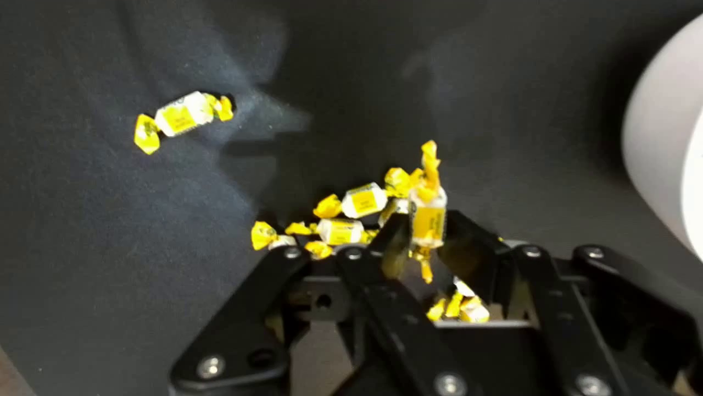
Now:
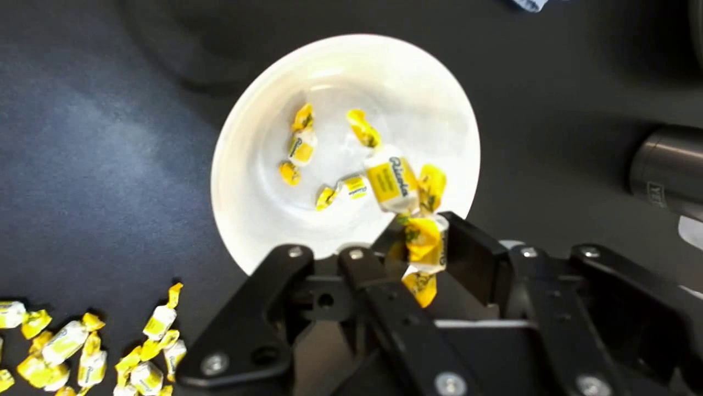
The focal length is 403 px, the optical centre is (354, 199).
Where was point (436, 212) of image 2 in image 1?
moved
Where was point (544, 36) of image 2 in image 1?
out of view
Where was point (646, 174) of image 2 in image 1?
out of view
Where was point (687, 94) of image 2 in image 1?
out of view
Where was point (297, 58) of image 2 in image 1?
out of view
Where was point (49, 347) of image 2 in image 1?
hidden
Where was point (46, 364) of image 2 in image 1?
hidden
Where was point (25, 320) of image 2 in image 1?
hidden
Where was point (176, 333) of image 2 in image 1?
hidden
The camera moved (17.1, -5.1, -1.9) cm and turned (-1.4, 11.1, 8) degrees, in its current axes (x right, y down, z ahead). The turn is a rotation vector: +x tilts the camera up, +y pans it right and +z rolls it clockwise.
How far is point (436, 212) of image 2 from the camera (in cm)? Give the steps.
Same point in image 1: it moved, so can't triangulate
Depth by eye ≈ 16.6 cm
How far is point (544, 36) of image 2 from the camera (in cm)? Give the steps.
Same point in image 1: out of view, so can't triangulate
Depth by eye ≈ 33.5 cm
